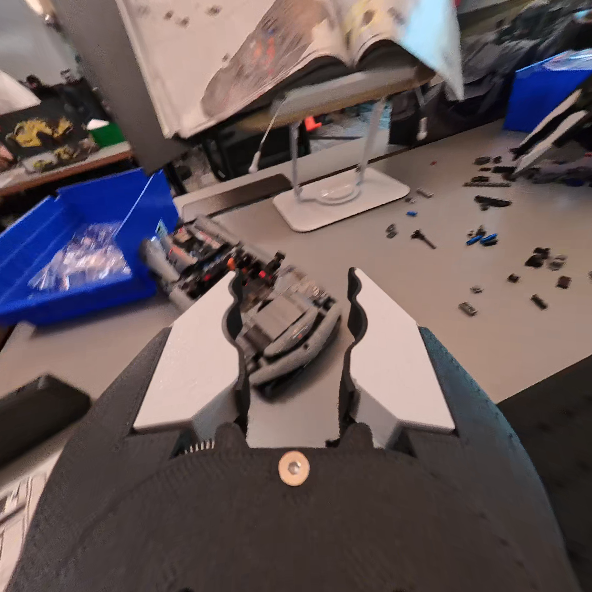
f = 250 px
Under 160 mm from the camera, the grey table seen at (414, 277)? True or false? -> False.
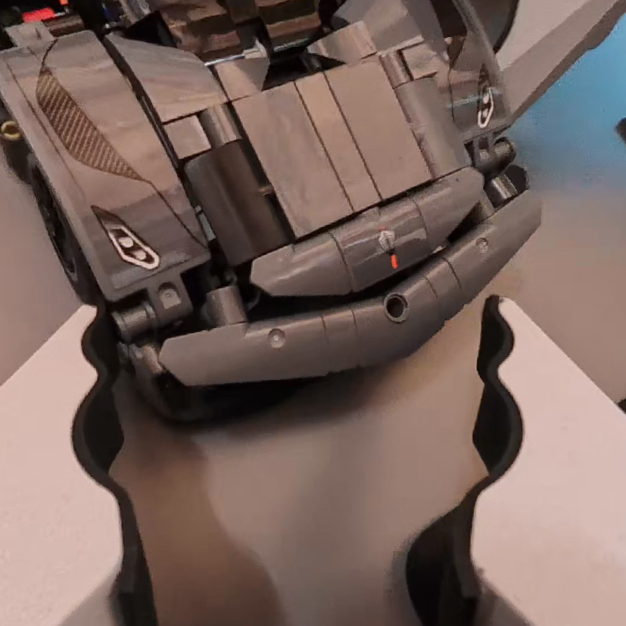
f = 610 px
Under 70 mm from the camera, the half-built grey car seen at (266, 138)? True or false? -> False.
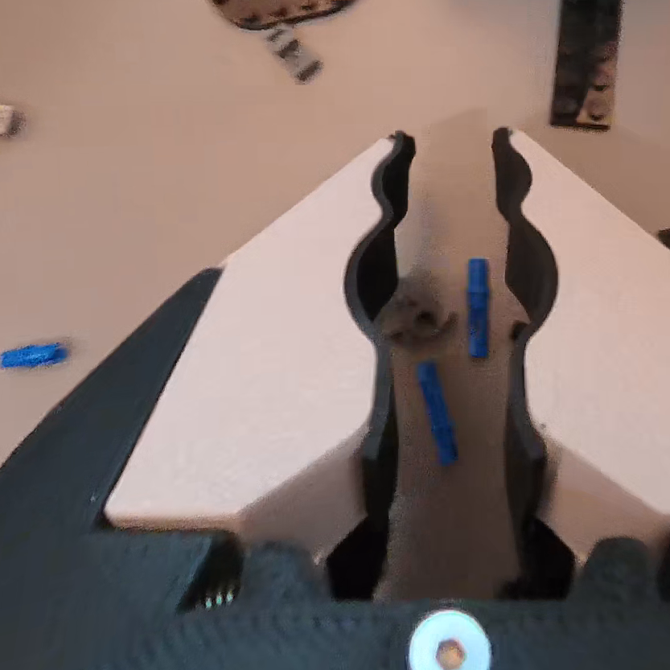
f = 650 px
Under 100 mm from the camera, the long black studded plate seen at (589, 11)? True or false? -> False.
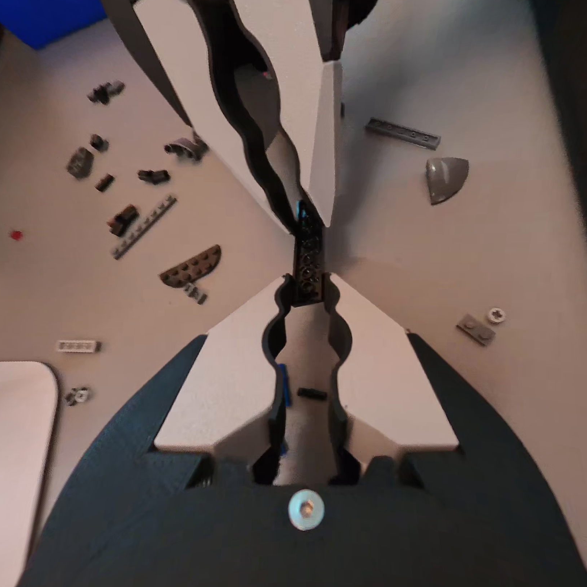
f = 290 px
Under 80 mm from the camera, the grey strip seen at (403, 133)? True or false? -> False.
